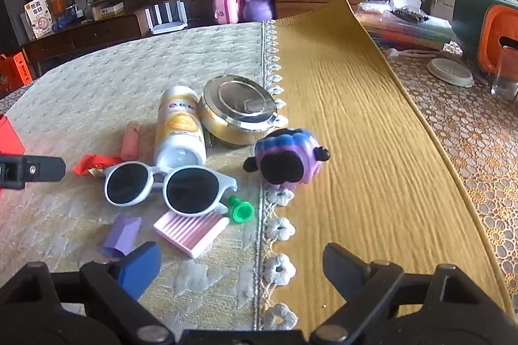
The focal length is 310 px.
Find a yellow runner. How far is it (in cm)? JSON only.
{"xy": [352, 142], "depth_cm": 28.4}
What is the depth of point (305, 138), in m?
0.22
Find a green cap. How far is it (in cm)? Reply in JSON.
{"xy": [242, 210], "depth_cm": 22.8}
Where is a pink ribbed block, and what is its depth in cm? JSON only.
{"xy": [191, 230], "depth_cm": 21.8}
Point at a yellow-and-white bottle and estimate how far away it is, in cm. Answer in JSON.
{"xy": [178, 130], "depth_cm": 24.8}
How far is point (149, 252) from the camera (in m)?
0.12
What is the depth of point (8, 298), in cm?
6.1
